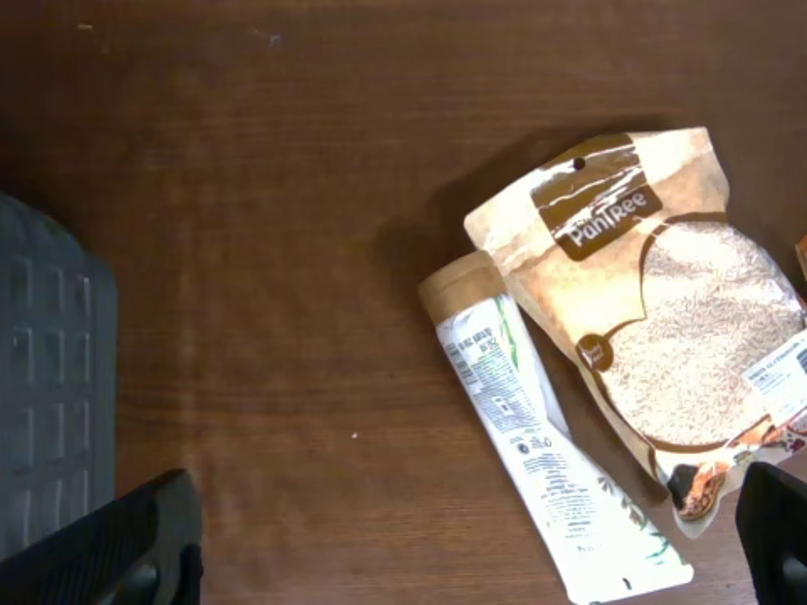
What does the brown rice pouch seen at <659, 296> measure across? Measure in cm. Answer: 13.0
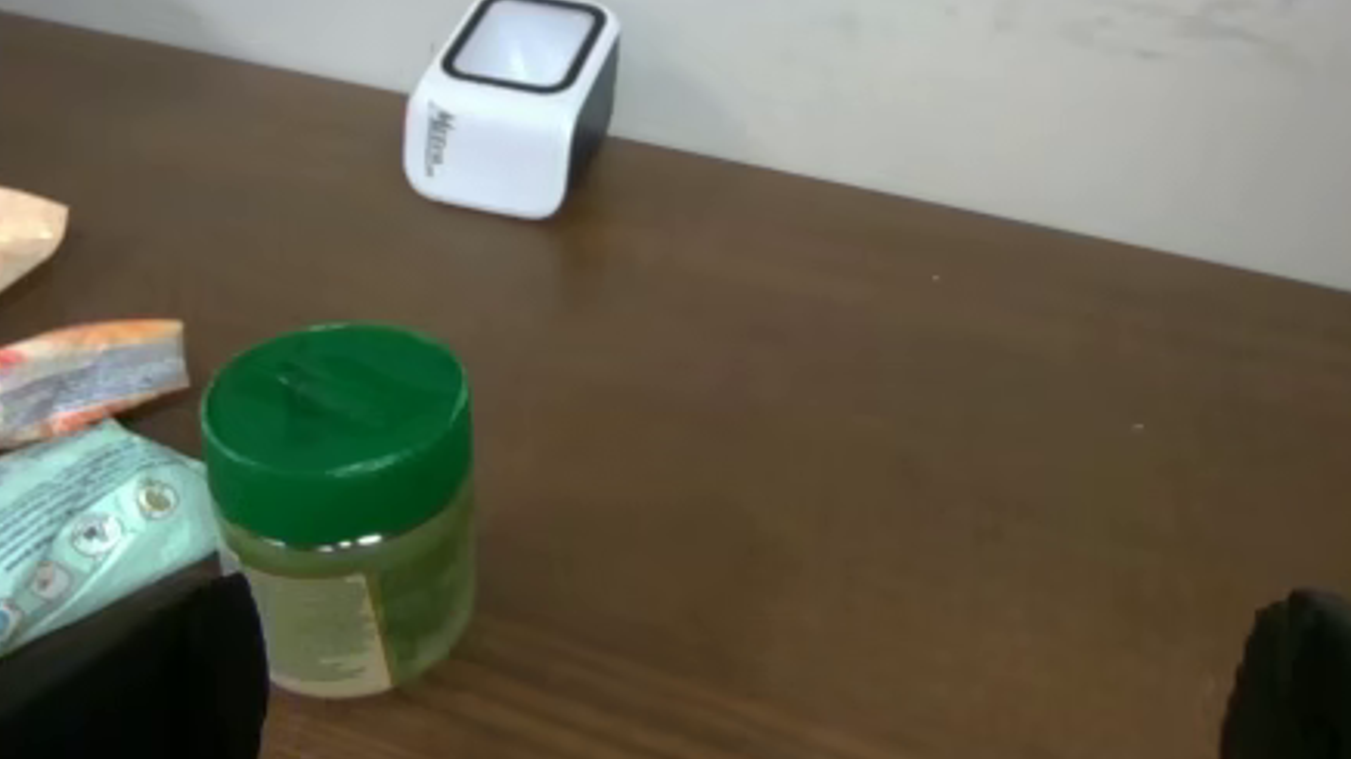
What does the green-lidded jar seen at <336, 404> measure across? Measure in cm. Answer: 6.0
